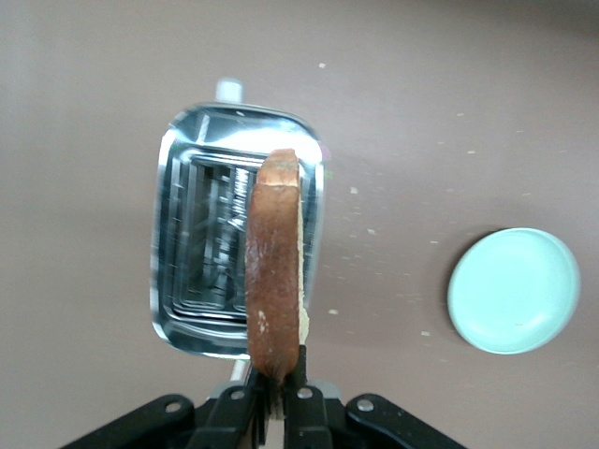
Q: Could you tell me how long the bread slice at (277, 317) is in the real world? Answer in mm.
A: approx. 88 mm
